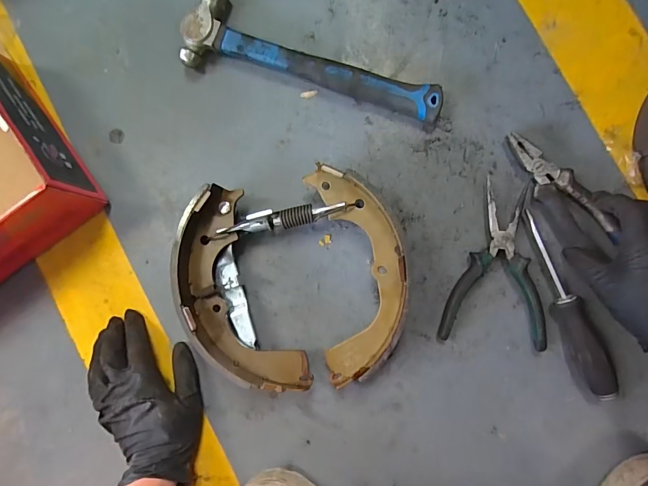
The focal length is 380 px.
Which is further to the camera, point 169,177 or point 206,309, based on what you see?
point 169,177

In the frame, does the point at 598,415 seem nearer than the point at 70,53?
Yes

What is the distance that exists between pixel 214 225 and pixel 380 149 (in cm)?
21.0

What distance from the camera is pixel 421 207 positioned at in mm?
441

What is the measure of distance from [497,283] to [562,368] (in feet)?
0.383

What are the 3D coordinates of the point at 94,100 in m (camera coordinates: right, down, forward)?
(-0.281, -0.176, 0.498)

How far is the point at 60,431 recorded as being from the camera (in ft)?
1.582

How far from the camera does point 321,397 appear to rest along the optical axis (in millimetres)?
443

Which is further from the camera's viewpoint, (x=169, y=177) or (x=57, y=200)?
(x=169, y=177)

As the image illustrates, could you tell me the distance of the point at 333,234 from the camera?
45.3 centimetres

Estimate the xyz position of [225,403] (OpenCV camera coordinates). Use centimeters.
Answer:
(-11.4, 18.8, 46.1)

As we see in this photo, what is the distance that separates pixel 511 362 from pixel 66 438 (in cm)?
52.8

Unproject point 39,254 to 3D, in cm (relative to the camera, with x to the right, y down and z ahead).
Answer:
(-33.8, 1.4, 48.6)

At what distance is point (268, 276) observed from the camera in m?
0.462

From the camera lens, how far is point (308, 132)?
46.2 centimetres

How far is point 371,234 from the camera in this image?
41.6cm

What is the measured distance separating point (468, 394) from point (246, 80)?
452 mm

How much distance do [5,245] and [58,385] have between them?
17.7 centimetres

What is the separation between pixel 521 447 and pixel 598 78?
1.413 feet

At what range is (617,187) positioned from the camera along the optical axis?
40.9 centimetres

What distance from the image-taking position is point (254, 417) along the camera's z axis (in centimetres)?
45.5
